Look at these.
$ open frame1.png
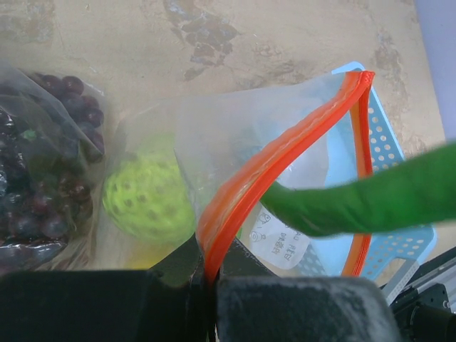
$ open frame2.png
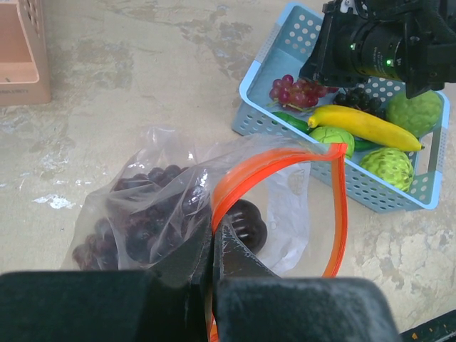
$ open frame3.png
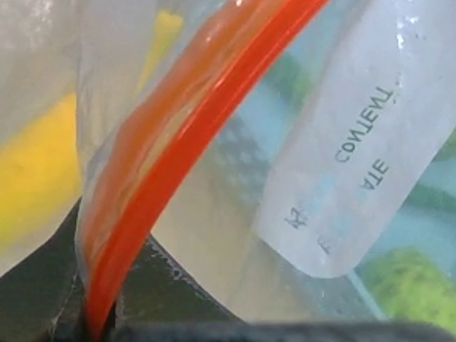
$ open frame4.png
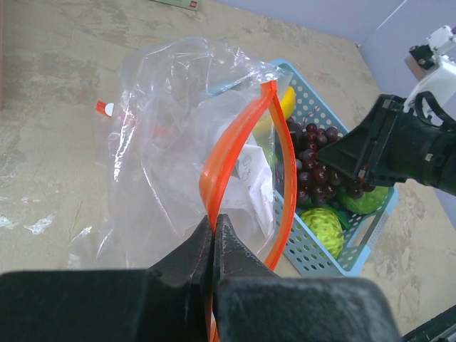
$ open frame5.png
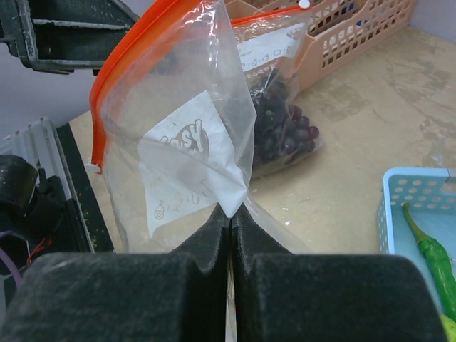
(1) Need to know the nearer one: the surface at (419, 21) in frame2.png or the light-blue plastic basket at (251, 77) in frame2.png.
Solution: The surface at (419, 21) in frame2.png
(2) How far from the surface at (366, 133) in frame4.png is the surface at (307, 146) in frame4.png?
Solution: 11.2 centimeters
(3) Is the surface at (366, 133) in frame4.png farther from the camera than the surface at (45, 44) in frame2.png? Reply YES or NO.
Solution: NO
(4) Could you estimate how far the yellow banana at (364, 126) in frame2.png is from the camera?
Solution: 39.0 centimeters
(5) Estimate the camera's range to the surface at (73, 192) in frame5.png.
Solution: 50.4 centimeters
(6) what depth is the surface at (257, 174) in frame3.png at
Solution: 40.5 centimeters
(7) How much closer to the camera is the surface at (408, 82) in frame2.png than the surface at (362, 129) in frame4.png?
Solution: 5.1 centimeters
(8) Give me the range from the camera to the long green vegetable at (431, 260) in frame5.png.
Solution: 31.3 centimeters
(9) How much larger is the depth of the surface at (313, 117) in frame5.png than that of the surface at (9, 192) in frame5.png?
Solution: 13.6 centimeters
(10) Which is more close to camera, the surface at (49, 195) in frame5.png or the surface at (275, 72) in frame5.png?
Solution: The surface at (275, 72) in frame5.png
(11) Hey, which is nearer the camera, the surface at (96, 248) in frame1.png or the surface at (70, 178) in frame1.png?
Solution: The surface at (70, 178) in frame1.png
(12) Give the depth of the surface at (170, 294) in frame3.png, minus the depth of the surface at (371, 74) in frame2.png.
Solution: -21.1 centimeters
